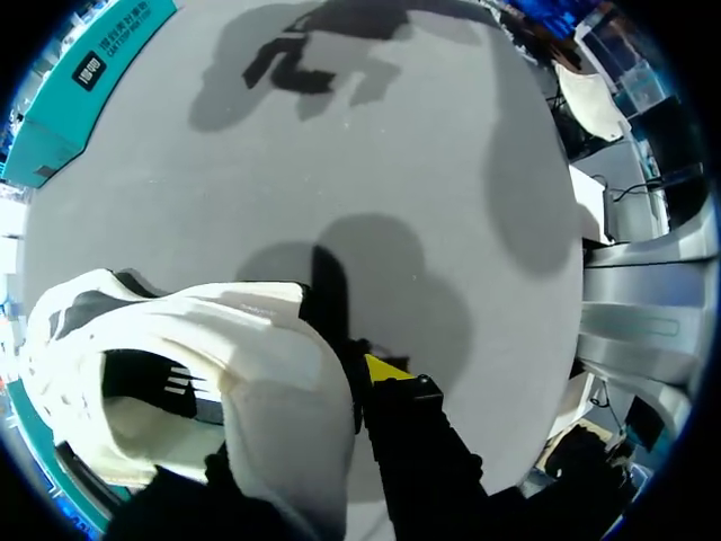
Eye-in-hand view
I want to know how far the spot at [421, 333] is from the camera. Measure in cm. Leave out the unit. 15.0
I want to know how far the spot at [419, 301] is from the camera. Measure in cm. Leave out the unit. 15.0
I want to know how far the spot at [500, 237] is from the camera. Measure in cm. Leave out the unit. 15.6
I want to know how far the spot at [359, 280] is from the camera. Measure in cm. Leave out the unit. 14.8
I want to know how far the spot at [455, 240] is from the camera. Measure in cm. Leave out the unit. 15.3
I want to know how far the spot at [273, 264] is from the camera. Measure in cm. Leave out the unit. 14.5
